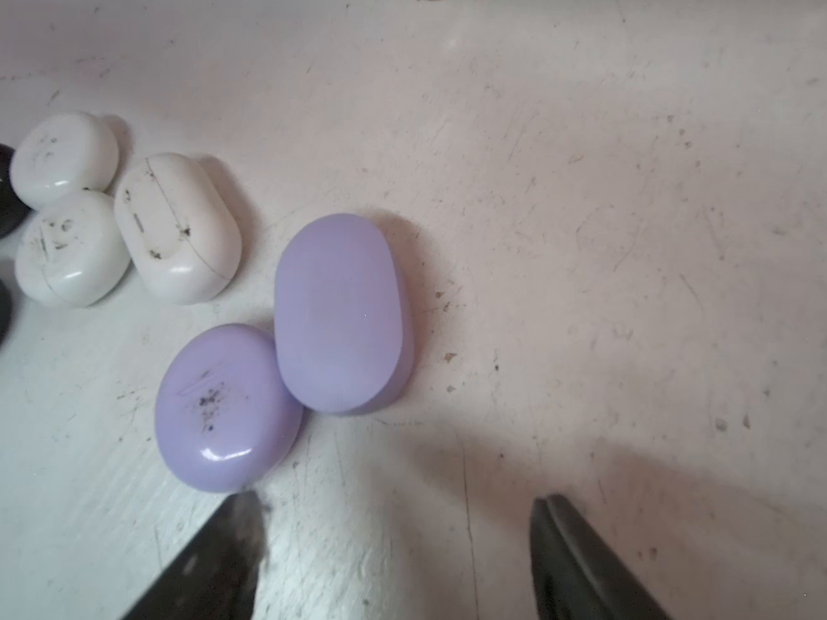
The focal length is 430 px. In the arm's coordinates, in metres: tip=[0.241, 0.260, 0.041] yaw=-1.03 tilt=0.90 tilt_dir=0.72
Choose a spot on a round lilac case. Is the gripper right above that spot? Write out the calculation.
Round lilac case: pixel (226, 408)
Going straight down, the gripper lands at: (431, 509)
Error right in the image ≈ -0.060 m
Error up in the image ≈ 0.026 m
Image right, in the arm's axes = (cos(yaw), sin(yaw)) = (cos(-1.03), sin(-1.03)) = (0.515, -0.857)
Image up, in the arm's axes = (-sin(yaw), cos(yaw)) = (0.857, 0.515)
Move = error right × image right + error up × image up = -0.060 × (0.515, -0.857) + 0.026 × (0.857, 0.515) = (-0.009, 0.065) m
Target = tip + move = (0.241, 0.260) + (-0.009, 0.065) = (0.232, 0.325) m
Distance to move = √((-0.009)² + 0.065²) = 0.066 m
Lined up (within 0.02 m)? 0.066 ≥ 0.02, so no
